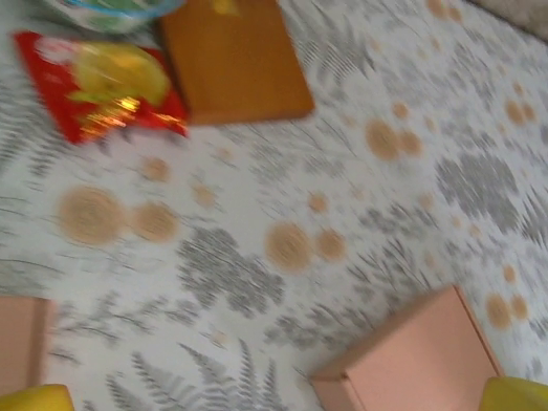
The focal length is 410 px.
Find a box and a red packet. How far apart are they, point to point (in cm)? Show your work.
Box: pixel (401, 395), depth ~ 29.0 cm
Red packet: pixel (99, 88), depth ~ 26.5 cm
Gap in the image plane ~ 29.4 cm
Depth gap = 29.0 - 26.5 = 2.5 cm
Total distance = sqrt(gap in the image plane**2 + depth gap**2) = sqrt(29.4**2 + 2.5**2) = 29.5 cm
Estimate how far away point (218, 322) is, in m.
0.284
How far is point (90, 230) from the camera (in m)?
0.260
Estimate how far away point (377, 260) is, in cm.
37.0
